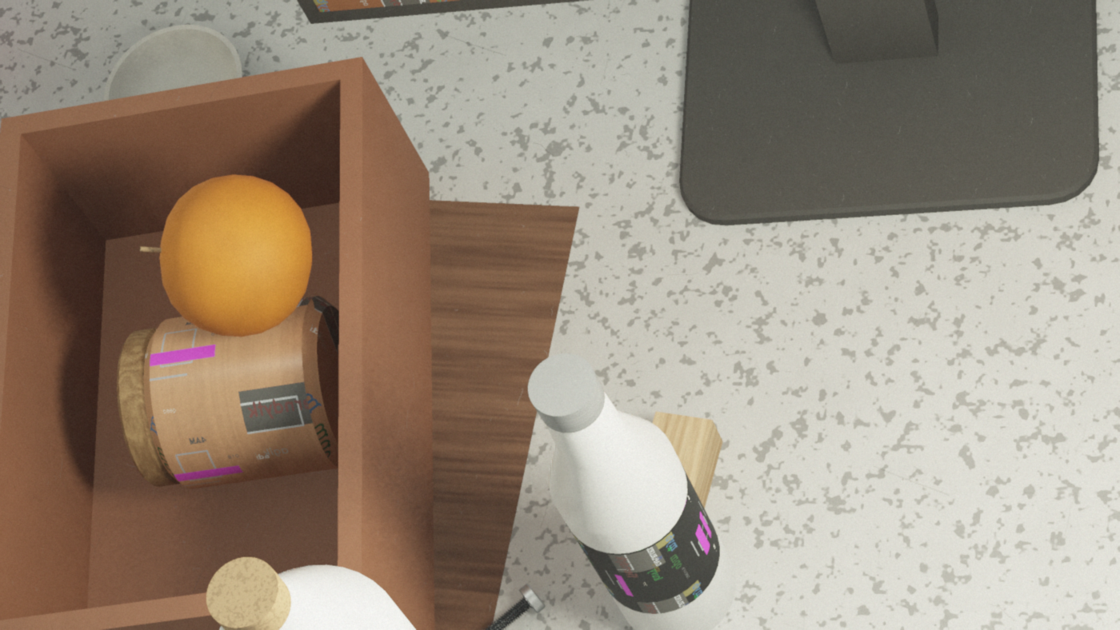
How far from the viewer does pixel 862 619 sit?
140.0cm

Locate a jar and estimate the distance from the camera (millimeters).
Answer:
(232, 400), 1446 millimeters

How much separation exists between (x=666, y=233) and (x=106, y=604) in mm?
354

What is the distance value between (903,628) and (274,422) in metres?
0.329

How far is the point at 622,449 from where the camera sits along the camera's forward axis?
1.274 metres

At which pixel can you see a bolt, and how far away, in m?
[518,608], 1.437 m

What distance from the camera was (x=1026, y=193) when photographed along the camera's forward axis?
4.836 feet

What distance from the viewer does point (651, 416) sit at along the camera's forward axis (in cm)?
148.0

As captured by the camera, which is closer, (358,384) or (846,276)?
(358,384)

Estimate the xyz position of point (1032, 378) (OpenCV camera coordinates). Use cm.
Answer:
(23.6, 3.2, 143.6)

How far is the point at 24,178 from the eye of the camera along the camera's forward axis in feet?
4.955

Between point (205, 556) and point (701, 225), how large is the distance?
0.313 metres

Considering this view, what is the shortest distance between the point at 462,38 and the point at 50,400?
31.5 centimetres

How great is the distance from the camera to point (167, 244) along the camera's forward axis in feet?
4.650

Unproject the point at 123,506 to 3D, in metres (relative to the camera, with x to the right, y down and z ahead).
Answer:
(-0.232, 0.102, 1.531)

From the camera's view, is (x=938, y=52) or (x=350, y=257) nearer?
(x=350, y=257)

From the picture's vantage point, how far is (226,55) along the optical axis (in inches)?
64.58

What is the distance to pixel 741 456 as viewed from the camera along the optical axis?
145.7cm

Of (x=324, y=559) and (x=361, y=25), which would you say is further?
(x=361, y=25)
